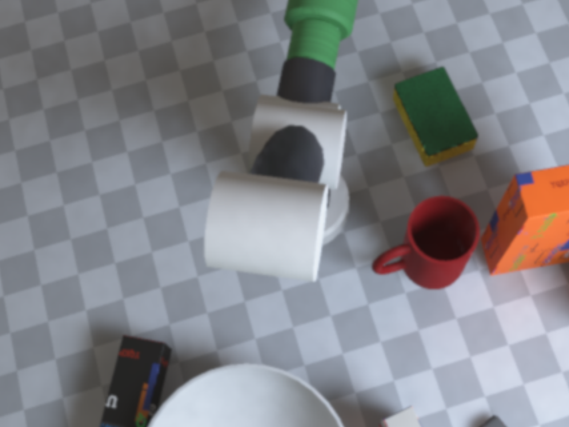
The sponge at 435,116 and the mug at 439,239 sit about 13.0 cm from each other.
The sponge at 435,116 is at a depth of 91.6 cm.
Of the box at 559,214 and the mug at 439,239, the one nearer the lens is the box.
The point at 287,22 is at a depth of 86.4 cm.
